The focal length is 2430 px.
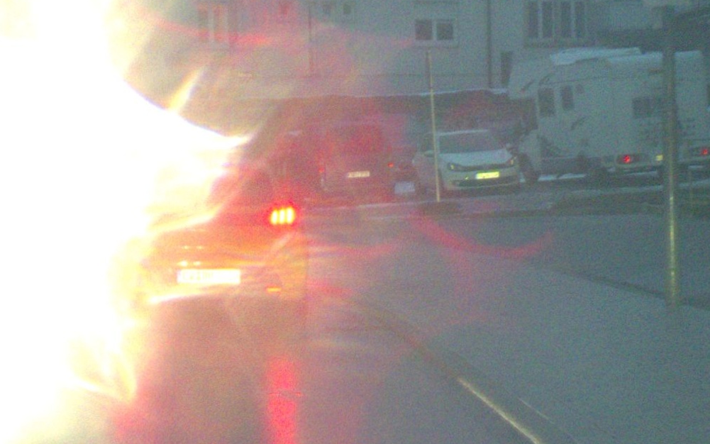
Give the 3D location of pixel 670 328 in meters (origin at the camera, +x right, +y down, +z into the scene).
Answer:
(2.41, 0.81, 18.52)

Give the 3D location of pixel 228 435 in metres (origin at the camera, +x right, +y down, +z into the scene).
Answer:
(-1.00, 1.68, 19.27)

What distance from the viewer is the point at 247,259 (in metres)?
19.3

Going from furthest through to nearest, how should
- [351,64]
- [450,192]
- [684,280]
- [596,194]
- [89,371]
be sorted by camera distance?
[351,64] → [450,192] → [596,194] → [684,280] → [89,371]

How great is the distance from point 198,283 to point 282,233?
2.51 feet

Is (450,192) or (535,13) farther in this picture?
(535,13)

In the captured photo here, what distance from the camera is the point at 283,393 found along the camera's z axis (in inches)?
762

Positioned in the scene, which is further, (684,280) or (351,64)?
(351,64)

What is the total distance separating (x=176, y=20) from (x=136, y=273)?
177 feet

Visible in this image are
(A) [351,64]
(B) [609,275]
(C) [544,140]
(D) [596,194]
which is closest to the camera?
(B) [609,275]

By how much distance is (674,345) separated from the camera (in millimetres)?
17293

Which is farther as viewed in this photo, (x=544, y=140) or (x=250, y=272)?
(x=544, y=140)

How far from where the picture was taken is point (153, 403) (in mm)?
19201

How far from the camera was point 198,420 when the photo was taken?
63.2ft

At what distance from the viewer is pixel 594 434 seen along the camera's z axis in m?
12.5

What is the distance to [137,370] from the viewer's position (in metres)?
19.2

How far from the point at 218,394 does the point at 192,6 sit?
54.6m

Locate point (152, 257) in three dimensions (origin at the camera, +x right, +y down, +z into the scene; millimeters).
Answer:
(-1604, 274, 19317)

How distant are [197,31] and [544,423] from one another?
60667 mm

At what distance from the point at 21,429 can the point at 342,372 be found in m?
6.24

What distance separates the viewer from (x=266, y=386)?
19.3m

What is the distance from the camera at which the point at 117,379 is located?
63.0 ft

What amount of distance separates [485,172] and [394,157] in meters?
1.98
